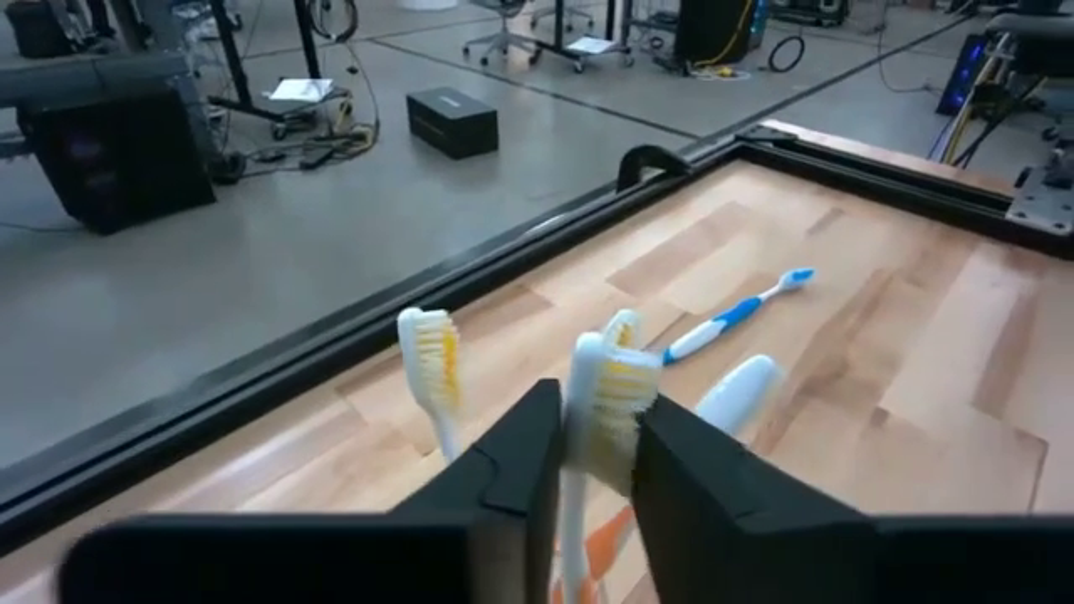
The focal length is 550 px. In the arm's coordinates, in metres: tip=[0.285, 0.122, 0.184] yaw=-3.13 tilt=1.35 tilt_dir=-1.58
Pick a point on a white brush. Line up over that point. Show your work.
White brush: pixel (586, 395)
Going straight down, the gripper lands at: (592, 401)
Offset right in the image ≈ -0.002 m
Offset up in the image ≈ -0.007 m
Image right, in the arm's axes = (cos(yaw), sin(yaw)) = (cos(-3.13), sin(-3.13)) = (-1.000, -0.012)
Image up, in the arm's axes = (-sin(yaw), cos(yaw)) = (0.012, -1.000)
Move = offset right × image right + offset up × image up = -0.002 × (-1.000, -0.012) + (-0.007) × (0.012, -1.000) = (0.002, 0.007) m
Target = tip + move = (0.285, 0.122) + (0.002, 0.007) = (0.287, 0.129) m
Distance to move = √(0.002² + 0.007²) = 0.007 m
Lined up to begin with (within 0.02 m)? 0.007 < 0.02, so yes
